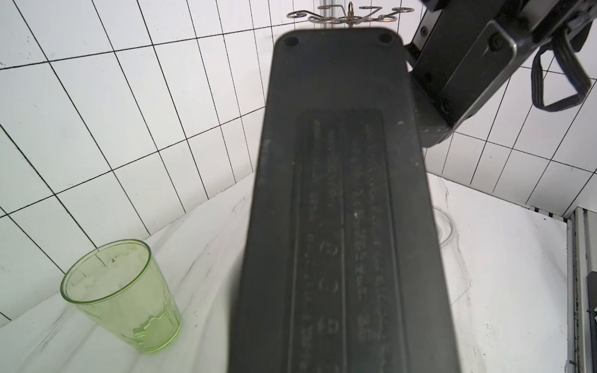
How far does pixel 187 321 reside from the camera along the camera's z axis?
40.4cm

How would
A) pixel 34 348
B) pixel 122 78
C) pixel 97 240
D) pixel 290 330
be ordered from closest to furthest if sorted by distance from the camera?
pixel 290 330 → pixel 34 348 → pixel 122 78 → pixel 97 240

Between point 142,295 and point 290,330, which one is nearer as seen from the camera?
point 290,330

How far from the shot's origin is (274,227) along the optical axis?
2.76 inches

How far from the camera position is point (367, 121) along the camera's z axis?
80 mm

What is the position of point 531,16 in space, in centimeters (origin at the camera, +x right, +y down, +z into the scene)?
(10.1, -6.9, 10.3)

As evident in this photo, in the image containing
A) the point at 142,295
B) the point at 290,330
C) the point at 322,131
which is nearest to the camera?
the point at 290,330

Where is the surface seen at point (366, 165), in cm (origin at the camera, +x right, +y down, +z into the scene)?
(2.0, -0.5, 7.3)

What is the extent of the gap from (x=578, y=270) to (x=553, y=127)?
10.92 inches

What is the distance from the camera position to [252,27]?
0.616 meters

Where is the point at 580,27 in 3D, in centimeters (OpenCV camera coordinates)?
(13.0, -6.9, 10.6)

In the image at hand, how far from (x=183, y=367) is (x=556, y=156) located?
0.778 meters

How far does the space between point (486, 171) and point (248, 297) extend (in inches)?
29.33

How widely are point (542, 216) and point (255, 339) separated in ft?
2.304

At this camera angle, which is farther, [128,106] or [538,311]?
[128,106]

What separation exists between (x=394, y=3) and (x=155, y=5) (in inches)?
19.27

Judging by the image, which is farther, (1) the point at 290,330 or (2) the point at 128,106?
(2) the point at 128,106

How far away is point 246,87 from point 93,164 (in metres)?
0.328

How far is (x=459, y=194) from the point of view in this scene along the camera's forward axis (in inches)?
22.78

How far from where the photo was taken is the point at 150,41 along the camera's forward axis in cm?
49.3

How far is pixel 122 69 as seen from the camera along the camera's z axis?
1.565 ft

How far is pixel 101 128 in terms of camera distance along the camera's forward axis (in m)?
0.484

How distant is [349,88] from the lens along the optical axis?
3.43 inches
